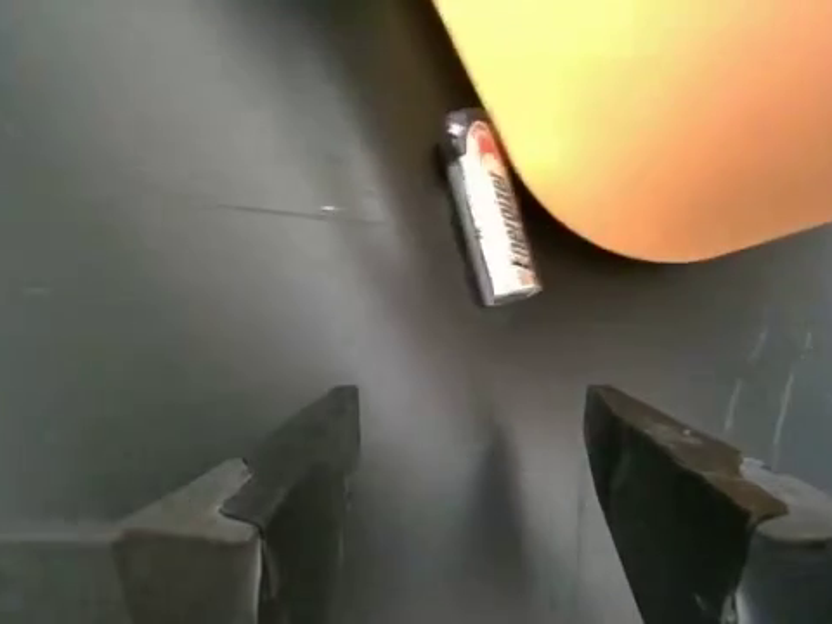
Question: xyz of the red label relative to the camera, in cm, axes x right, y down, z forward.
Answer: (1.9, -2.6, 13.7)

